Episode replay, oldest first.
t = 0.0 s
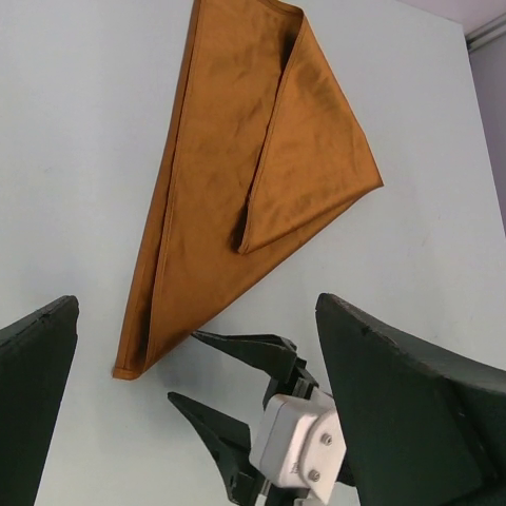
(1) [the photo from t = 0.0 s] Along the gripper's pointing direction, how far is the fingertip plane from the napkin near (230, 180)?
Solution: approximately 263mm
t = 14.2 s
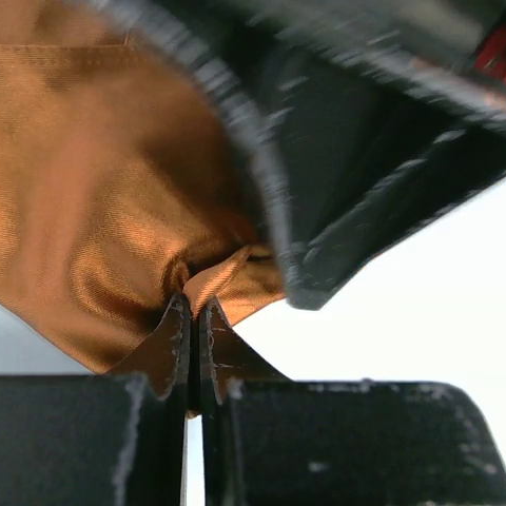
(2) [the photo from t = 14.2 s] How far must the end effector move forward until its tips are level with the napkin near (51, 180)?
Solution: approximately 35mm
